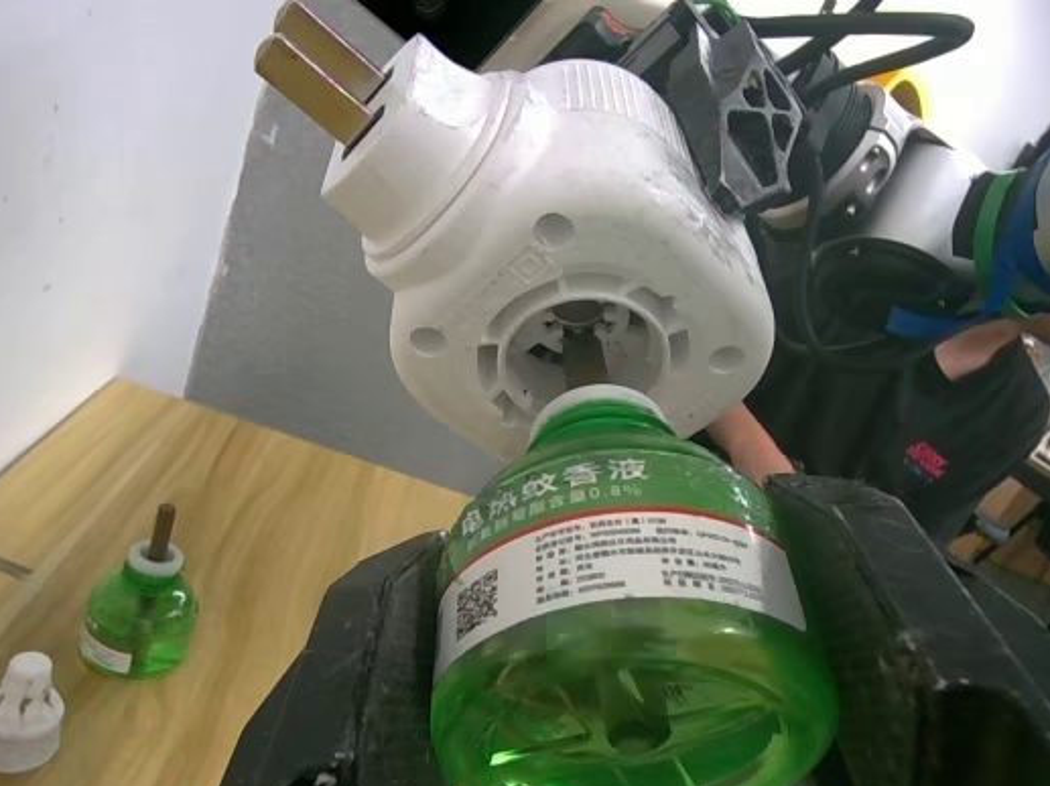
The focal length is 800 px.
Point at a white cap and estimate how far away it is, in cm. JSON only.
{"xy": [21, 715], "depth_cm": 25.7}
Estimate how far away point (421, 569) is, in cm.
9.0
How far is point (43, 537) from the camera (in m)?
0.357
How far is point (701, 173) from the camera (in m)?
0.119
